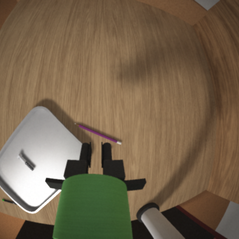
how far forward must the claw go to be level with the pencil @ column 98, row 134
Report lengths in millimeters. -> Looks like 122 millimeters.
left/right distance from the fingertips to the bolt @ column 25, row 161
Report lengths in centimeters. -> 20.4 centimeters to the left to line up with the bolt @ column 25, row 161.
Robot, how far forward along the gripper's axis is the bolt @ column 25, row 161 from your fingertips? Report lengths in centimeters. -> About 4.5 centimeters, forward only.
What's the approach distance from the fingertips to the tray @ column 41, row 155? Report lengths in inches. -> 2.8 inches from the fingertips.
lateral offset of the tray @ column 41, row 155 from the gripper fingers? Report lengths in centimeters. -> From here, 15.9 centimeters to the left.
